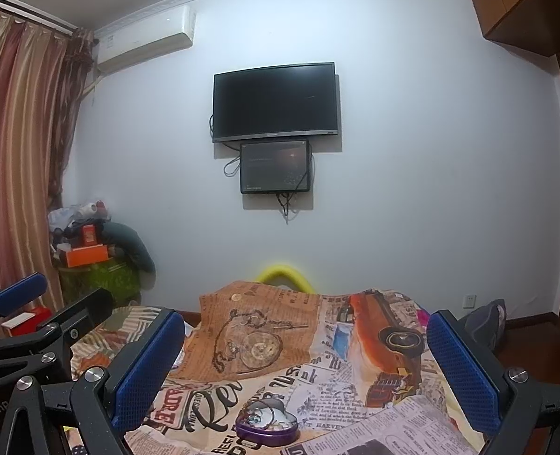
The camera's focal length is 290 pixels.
the cloth seen at (359, 429) camera range (m): 0.38
the point at (88, 150) camera range (m): 1.88
the point at (163, 71) camera range (m): 1.70
the point at (434, 220) camera range (m): 1.50
the point at (484, 175) camera range (m): 1.41
